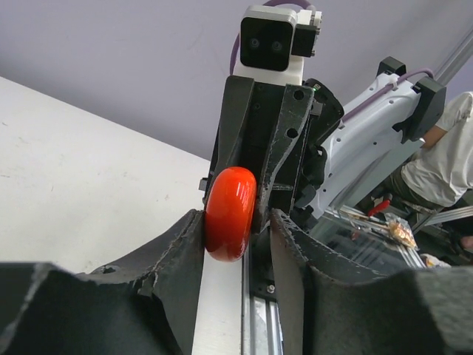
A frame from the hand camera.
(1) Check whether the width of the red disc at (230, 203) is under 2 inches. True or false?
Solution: True.
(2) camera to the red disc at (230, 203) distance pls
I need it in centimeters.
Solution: The depth is 13.2 centimeters.
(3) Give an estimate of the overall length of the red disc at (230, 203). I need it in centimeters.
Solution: I make the red disc at (230, 203) about 4.6 centimeters.
